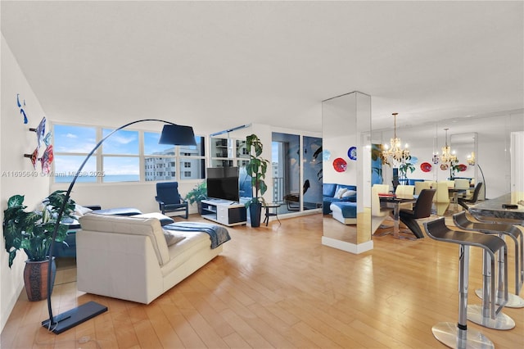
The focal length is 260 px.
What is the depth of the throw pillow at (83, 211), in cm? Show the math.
Edge pixels: (74, 210), (93, 210)
Actual size ≈ 31.5 cm
Apparent size = 93 − 74 = 19 px
Depth = focal length × actual size ÷ apparent size = 260 × 31.5 ÷ 19 = 431.1 cm
